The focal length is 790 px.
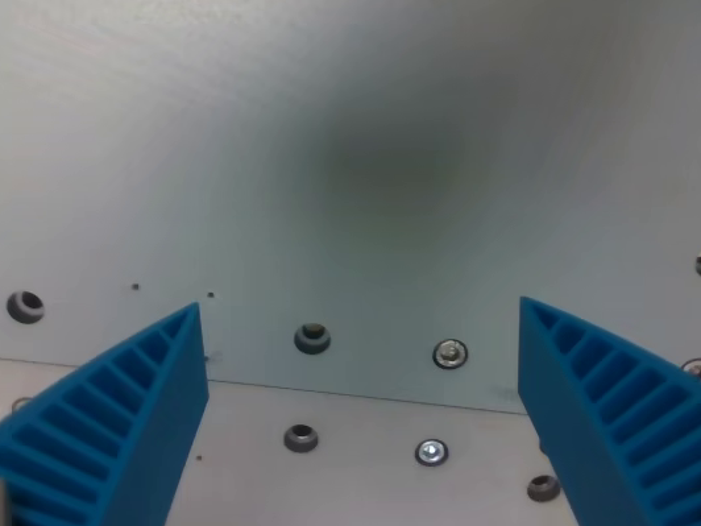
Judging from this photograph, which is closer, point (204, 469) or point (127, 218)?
point (127, 218)

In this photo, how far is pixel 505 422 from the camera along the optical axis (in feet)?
1.38

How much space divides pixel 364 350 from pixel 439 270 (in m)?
0.06

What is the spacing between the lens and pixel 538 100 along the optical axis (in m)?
0.35

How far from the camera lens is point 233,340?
403 millimetres

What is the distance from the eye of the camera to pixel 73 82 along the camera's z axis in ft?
1.16

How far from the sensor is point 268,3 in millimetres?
339

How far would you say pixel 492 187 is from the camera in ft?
1.22

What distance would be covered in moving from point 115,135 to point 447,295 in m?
0.17

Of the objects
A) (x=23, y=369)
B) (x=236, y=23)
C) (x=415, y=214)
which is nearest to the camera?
(x=236, y=23)

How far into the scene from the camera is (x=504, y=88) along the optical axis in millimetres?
353

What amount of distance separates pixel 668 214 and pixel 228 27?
220mm

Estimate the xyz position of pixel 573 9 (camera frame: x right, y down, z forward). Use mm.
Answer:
(95, -107, 340)

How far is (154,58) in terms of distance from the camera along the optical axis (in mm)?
348

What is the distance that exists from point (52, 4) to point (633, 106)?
25.5 cm

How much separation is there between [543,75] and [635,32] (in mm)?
42

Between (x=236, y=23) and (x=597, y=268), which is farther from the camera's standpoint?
(x=597, y=268)

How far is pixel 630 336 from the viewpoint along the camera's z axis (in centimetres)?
40.3

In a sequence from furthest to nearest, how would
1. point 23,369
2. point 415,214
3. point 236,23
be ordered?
point 23,369, point 415,214, point 236,23

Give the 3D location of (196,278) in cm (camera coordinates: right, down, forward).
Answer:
(-7.5, 0.8, 39.0)

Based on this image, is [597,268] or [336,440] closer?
[597,268]

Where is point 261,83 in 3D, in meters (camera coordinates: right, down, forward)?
(-0.039, -0.079, 0.352)

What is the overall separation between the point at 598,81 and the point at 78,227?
0.814 feet
